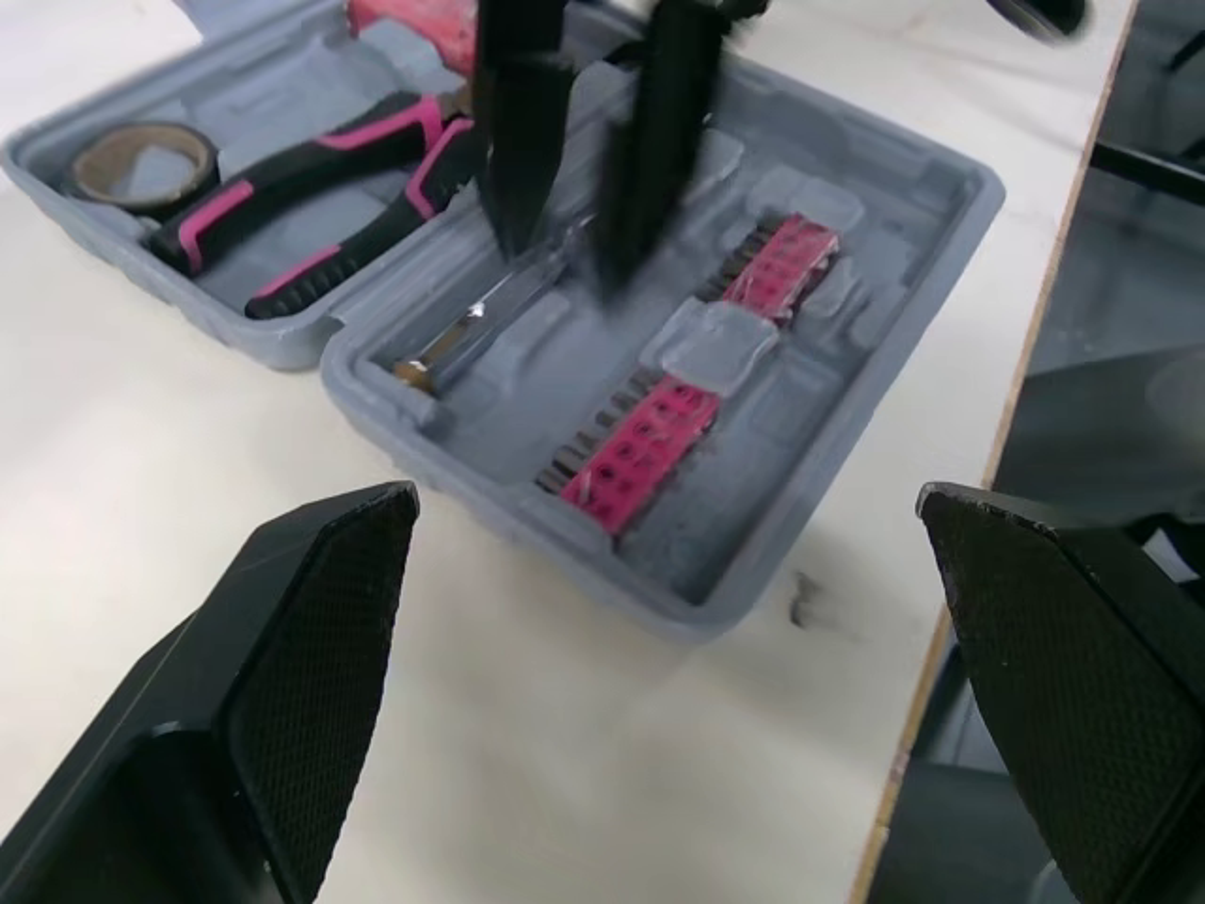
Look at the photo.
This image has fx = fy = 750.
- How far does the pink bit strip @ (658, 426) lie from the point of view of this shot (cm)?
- 18.2 centimetres
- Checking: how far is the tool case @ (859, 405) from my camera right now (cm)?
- 19.1 centimetres
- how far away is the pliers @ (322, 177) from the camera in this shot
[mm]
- 228 millimetres
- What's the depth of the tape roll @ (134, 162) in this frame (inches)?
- 8.9 inches
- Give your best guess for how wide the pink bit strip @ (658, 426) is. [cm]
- 1.7 centimetres
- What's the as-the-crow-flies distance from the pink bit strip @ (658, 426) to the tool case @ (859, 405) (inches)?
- 2.1 inches
